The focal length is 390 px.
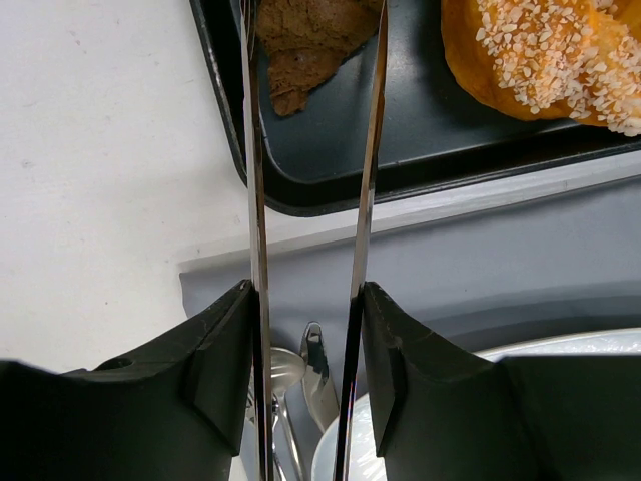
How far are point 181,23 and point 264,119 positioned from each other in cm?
6.7

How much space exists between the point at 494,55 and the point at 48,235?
0.27m

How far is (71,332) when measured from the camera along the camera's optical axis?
273 millimetres

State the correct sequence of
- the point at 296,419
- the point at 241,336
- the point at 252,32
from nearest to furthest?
the point at 241,336, the point at 252,32, the point at 296,419

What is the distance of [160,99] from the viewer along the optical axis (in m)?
0.22

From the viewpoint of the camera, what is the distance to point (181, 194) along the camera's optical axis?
0.788ft

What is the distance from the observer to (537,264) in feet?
0.76

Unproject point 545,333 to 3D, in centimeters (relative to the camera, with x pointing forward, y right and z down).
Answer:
(24.5, 14.0, 5.5)

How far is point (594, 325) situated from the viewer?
0.24 metres

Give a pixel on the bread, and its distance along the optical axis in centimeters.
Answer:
(310, 40), 18.6 centimeters

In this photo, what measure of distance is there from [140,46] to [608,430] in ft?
0.84

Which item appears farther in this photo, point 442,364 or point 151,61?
point 151,61

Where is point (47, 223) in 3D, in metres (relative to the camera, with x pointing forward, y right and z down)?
(0.249, -0.177, -0.014)

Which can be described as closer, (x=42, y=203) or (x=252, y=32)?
(x=252, y=32)

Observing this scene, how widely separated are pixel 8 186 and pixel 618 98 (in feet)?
1.06

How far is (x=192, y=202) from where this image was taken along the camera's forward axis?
0.792 ft

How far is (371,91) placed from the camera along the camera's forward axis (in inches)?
8.61

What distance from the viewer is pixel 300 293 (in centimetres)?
24.6
